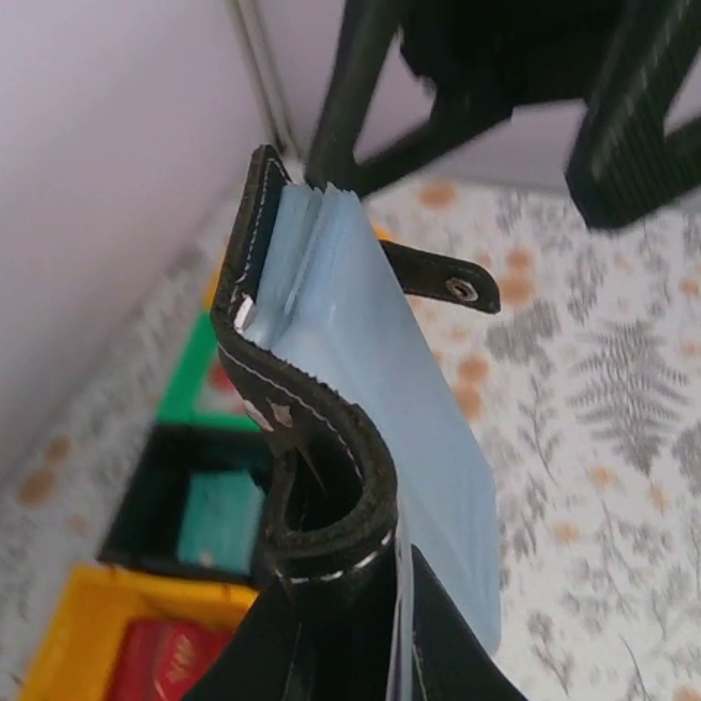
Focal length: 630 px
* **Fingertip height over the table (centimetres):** 39.9
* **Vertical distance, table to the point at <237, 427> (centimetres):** 8.0
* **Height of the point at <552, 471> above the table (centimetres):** 0.0
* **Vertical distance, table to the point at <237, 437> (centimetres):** 7.4
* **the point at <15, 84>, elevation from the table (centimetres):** 26.7
